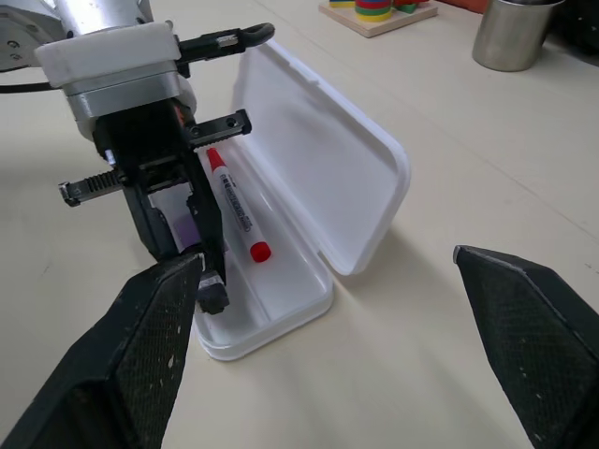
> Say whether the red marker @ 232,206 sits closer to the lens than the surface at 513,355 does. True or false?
false
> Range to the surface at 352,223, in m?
0.219
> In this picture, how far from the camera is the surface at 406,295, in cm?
23.3
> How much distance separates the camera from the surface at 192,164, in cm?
19.1
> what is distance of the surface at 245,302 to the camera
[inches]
9.1
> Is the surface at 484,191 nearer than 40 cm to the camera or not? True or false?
true
